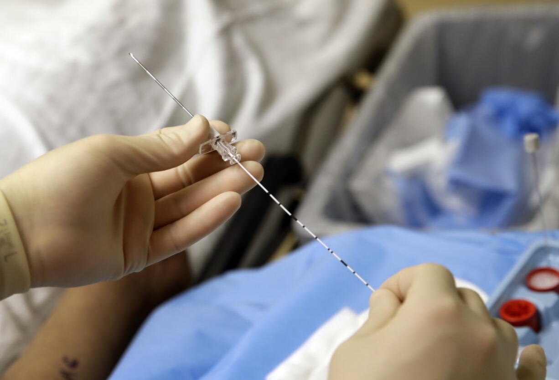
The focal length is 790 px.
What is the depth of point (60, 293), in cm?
68.6
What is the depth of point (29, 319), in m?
0.66
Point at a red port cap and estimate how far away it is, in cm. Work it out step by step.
Location: (520, 314)
Edges: (501, 306), (539, 322)
Size in the image = √((539 − 501)² + (322 − 306)²) = 41 px
Actual size ≈ 2.8 cm
Distance = focal length × actual size ÷ size in the image = 790 × 2.8 ÷ 41 = 54.0 cm
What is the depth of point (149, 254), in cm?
52.1
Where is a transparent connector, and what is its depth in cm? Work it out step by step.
Location: (222, 146)
Edges: (202, 143), (240, 154)
Size in the image = √((240 − 202)² + (154 − 143)²) = 40 px
Actual size ≈ 2.6 cm
Distance = focal length × actual size ÷ size in the image = 790 × 2.6 ÷ 40 = 51.4 cm
